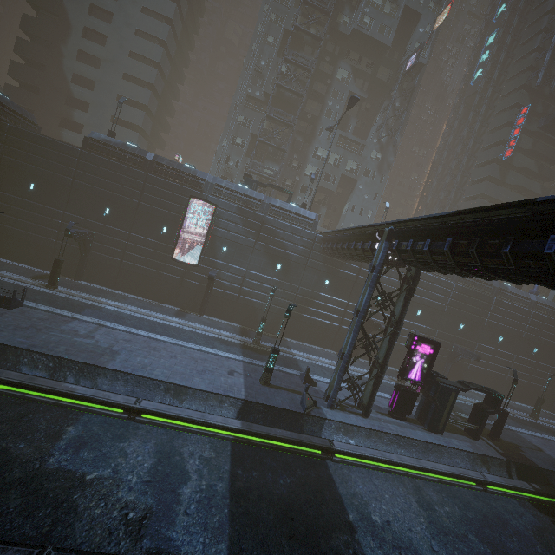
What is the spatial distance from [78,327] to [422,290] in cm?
3328

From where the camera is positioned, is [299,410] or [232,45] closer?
[299,410]

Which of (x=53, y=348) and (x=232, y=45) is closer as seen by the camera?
(x=53, y=348)

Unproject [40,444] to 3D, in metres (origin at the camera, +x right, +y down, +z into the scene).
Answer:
(-8.65, 6.09, 10.12)

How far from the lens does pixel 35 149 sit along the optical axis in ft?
82.7

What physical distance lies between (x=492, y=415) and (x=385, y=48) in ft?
161

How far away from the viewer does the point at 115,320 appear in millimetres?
20453

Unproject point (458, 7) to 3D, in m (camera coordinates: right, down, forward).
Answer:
(44.79, -66.92, 68.75)

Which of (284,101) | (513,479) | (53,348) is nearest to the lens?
(53,348)

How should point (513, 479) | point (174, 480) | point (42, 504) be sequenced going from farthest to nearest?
1. point (513, 479)
2. point (174, 480)
3. point (42, 504)

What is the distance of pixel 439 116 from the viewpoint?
233ft

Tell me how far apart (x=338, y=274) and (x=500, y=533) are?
2196 cm

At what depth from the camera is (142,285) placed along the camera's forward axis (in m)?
28.1

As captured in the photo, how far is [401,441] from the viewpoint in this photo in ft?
56.5

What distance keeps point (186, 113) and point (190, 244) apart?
54202 millimetres

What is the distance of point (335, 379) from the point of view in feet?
60.2

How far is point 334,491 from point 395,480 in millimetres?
4364

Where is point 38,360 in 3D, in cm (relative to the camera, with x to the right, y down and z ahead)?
(-1169, 405, 1358)

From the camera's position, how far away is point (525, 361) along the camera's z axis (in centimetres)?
3597

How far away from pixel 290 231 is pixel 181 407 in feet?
66.8

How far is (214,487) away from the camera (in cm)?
1070

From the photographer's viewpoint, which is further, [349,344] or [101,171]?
[101,171]

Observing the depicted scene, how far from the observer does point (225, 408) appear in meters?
15.1
